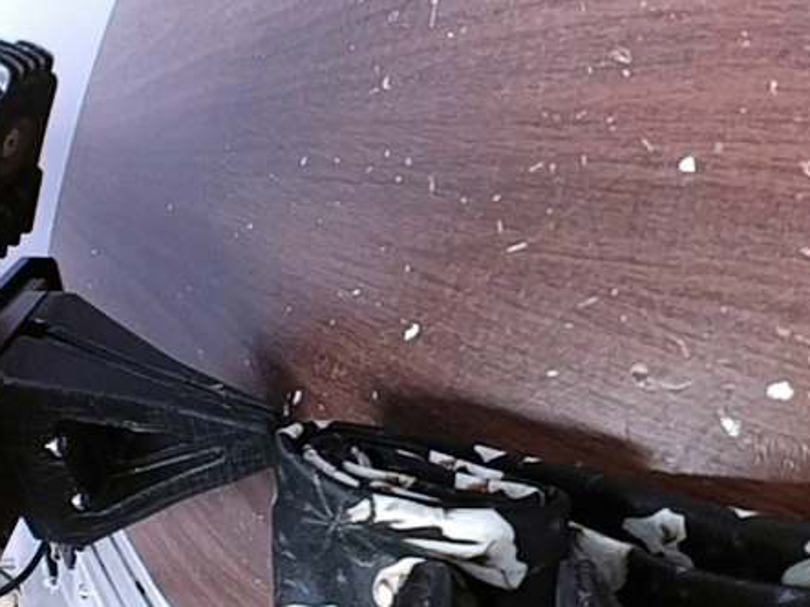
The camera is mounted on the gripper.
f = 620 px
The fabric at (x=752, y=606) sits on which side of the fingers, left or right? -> Right.
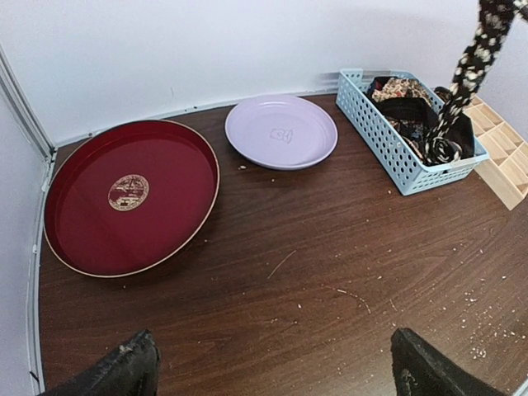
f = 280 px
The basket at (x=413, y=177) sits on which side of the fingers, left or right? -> Right.
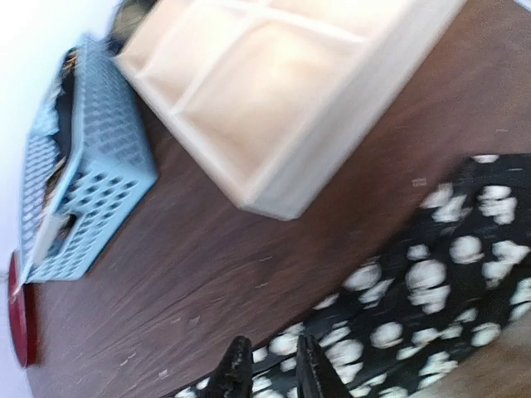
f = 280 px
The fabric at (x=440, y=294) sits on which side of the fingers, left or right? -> Right.
